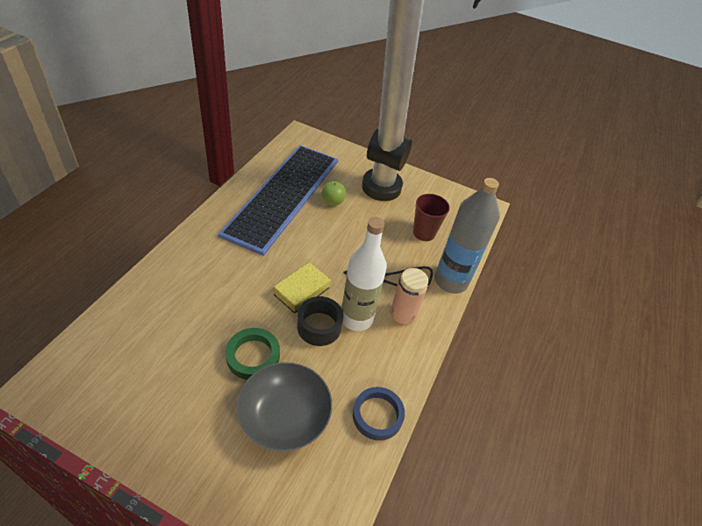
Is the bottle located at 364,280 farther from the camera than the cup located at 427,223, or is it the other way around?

the cup

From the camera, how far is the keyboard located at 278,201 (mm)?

1350 mm

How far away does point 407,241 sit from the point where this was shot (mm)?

1328 mm

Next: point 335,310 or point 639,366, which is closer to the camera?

point 335,310

